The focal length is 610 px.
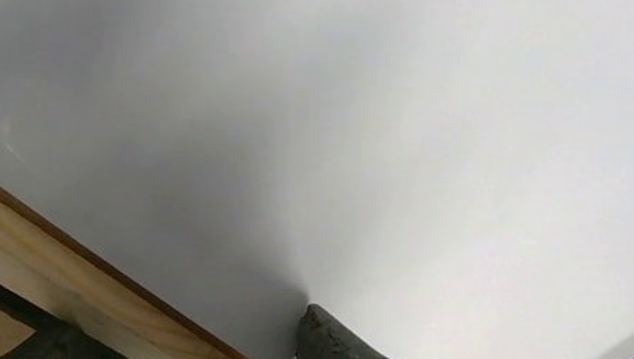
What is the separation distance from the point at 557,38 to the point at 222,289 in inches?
3.59

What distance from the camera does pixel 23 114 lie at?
0.347ft

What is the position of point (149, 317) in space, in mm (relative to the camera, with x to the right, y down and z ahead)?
(-40, 33, 138)

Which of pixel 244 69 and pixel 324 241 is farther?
pixel 324 241

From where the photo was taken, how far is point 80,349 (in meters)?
0.114

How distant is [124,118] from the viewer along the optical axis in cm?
11.4

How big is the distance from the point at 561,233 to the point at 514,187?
28 mm

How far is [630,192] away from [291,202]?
0.310ft

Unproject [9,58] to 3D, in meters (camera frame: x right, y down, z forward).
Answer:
(-0.053, -0.021, 0.099)

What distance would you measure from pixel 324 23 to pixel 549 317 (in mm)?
131

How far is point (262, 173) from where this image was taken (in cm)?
13.2

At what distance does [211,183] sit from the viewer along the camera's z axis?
0.423 feet

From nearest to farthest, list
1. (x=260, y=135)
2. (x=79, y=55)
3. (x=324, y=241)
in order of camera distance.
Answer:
1. (x=79, y=55)
2. (x=260, y=135)
3. (x=324, y=241)

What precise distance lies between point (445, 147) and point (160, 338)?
79 mm

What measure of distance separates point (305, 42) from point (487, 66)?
0.041 meters

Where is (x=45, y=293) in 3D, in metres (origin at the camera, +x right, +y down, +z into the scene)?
(-0.057, 0.024, 0.119)

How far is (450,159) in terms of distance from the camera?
148mm

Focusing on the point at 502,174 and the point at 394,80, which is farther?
the point at 502,174

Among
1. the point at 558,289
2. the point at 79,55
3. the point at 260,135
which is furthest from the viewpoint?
the point at 558,289

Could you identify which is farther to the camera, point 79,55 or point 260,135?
point 260,135

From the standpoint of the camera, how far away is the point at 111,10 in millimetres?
102

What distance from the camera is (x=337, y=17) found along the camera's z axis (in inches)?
4.65

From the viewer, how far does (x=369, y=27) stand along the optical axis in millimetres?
122
